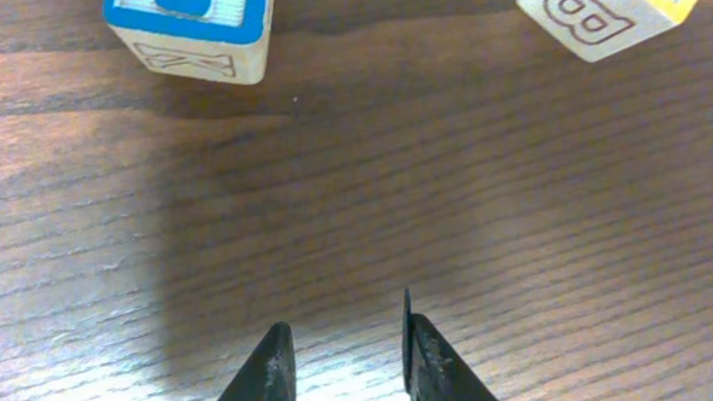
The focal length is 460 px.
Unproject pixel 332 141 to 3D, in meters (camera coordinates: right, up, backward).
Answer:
(-0.006, 0.016, -0.122)

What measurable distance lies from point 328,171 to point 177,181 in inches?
1.50

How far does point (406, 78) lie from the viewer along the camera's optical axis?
12.6 cm

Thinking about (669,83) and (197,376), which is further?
(669,83)

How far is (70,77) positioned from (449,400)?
110 mm

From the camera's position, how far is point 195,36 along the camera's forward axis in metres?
0.09

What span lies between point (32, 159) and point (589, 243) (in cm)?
15.0

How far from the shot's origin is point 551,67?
0.441 ft

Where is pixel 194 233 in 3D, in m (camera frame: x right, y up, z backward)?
(-0.041, -0.008, -0.114)

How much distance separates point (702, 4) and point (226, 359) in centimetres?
17.5

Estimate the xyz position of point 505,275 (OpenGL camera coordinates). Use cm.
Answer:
(4.2, -2.1, -13.0)

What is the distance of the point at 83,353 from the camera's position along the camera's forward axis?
0.11 m

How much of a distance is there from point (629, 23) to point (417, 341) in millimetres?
94

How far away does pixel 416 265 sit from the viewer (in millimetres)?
125

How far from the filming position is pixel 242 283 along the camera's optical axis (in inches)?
4.59

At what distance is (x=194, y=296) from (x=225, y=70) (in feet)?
0.18

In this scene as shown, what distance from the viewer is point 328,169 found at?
0.398 ft

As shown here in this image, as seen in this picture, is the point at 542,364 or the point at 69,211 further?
the point at 542,364

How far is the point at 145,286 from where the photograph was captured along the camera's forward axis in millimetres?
112

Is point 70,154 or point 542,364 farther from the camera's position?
point 542,364

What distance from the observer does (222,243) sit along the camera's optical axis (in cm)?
11.6
